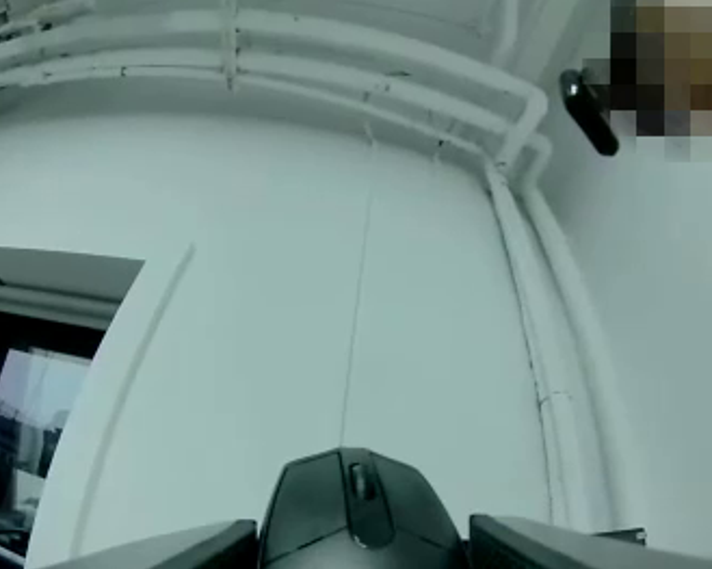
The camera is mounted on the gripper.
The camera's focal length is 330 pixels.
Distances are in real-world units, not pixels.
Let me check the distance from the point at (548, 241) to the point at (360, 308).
88.2cm.
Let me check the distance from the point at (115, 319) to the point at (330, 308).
51.6cm.
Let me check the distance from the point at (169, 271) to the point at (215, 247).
15.2cm.
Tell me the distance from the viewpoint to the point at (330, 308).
83.2cm.
